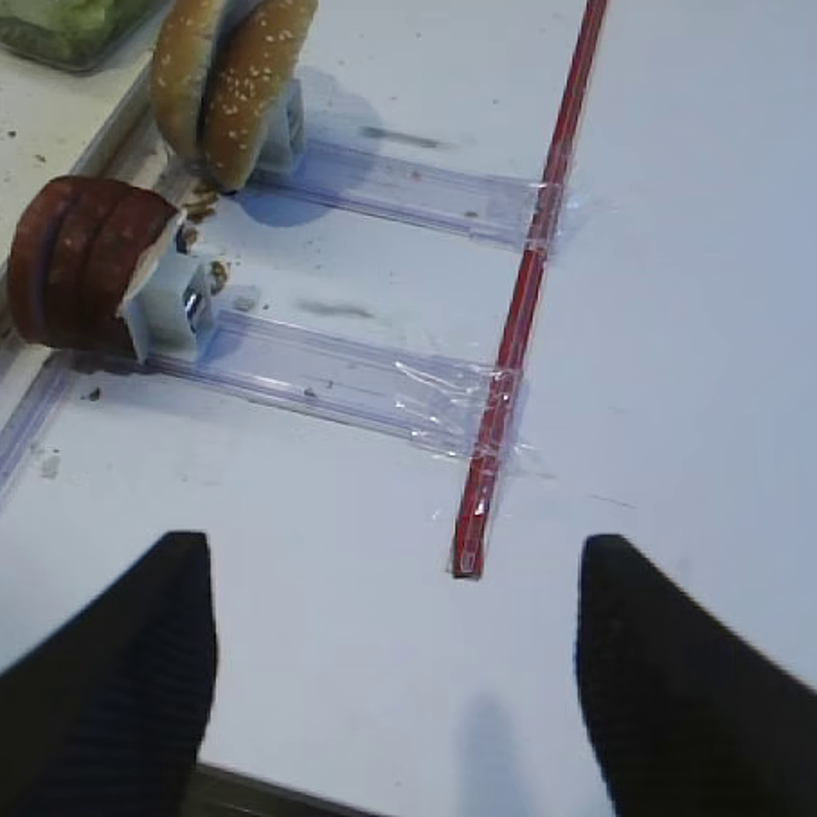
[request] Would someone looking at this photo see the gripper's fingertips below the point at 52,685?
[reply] no
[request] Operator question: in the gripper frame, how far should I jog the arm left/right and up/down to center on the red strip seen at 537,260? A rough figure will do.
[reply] right: 6 centimetres, down: 3 centimetres
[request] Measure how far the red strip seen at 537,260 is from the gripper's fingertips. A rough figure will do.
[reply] 28 centimetres
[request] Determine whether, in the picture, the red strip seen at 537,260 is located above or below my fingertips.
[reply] above
